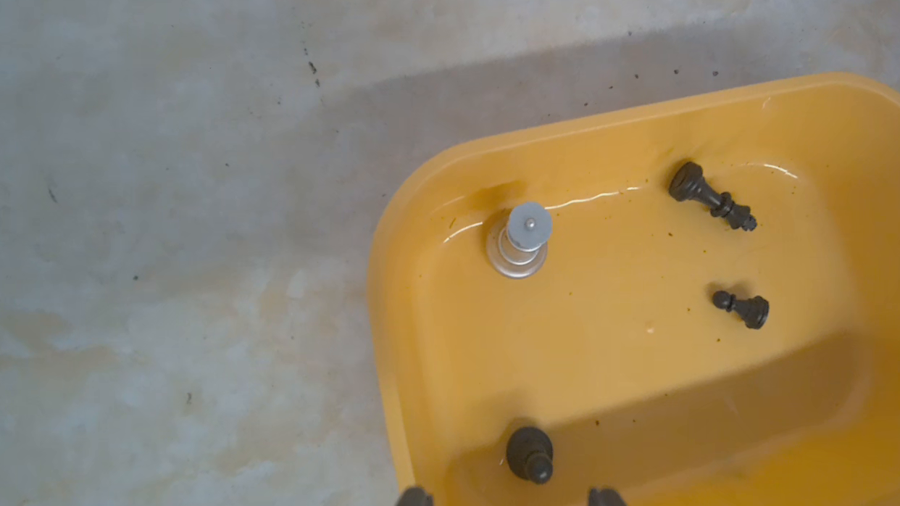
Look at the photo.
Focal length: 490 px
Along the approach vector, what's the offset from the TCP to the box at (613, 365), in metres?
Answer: 0.12
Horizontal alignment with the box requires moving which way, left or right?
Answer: right
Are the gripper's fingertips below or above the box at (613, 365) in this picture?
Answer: below
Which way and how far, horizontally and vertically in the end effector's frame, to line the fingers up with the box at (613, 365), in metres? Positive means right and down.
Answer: (0.06, 0.07)
